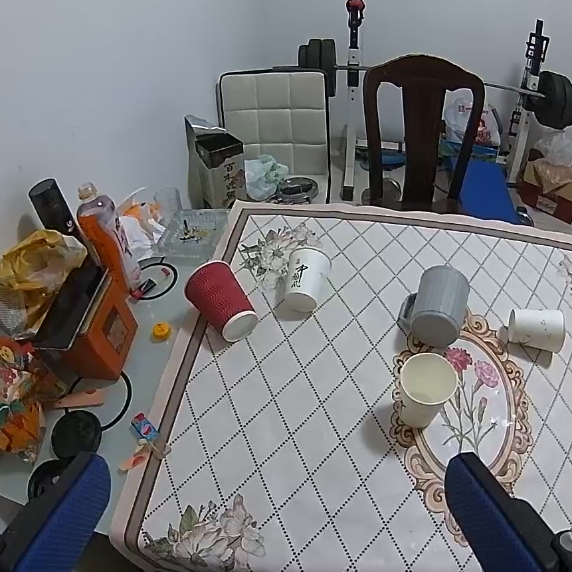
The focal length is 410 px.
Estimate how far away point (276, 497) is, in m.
0.476
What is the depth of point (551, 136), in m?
1.641
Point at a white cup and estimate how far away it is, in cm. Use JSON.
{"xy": [428, 378], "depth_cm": 47.8}
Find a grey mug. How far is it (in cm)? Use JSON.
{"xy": [432, 312], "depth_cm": 53.9}
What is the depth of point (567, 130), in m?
1.856
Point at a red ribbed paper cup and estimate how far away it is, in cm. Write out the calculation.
Pixel: (214, 291)
Edges: (200, 267), (240, 339)
Size in pixels = sqrt((240 - 200)^2 + (339 - 267)^2) = 82 px
Physical size ≈ 12.7 cm
Depth = focal length * physical size / size in pixels = 410 * 12.7 / 82 = 63.5 cm
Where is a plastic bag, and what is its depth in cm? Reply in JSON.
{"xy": [557, 147], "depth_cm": 163.9}
